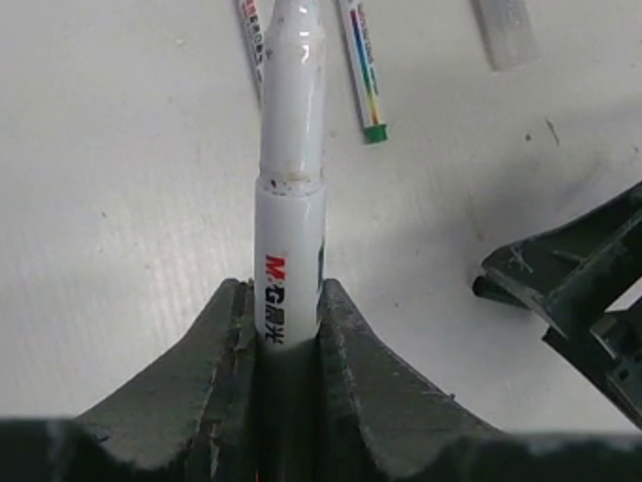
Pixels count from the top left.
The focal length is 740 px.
The camera depth at the point at column 46, row 78 is 29.9 centimeters.
The 3D distance between the point at column 439, row 268 and the point at column 32, row 253 comes to 18.8 centimeters.
From where the picture was taken, the point at column 32, row 253 is about 29.5 centimeters away.
The camera depth at the point at column 494, row 309 is 37.5 centimeters.
The additional distance from the camera to the point at column 439, row 268, beyond the point at column 337, row 413, is 28.2 centimeters.
The point at column 232, row 270 sits 32.6 centimeters from the camera.
The point at column 484, row 198 has a depth from the camera of 37.6 centimeters.
